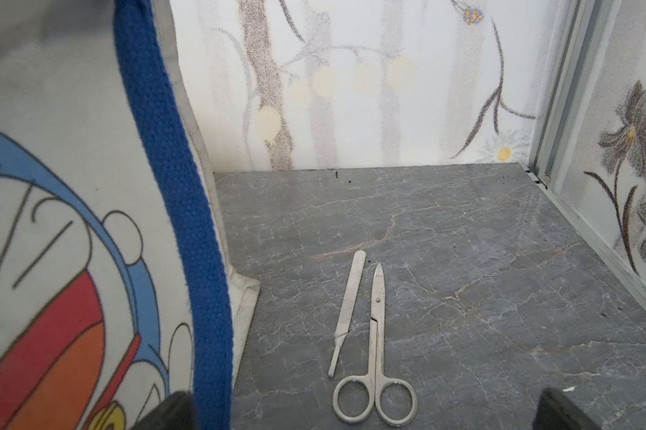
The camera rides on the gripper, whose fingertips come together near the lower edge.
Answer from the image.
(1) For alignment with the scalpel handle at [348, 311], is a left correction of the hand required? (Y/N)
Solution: Y
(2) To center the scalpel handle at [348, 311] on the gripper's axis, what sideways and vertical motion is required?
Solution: Shift 1.0 cm left and 10.1 cm down.
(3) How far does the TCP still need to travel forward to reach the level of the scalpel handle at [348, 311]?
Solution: Around 15.9 cm forward.
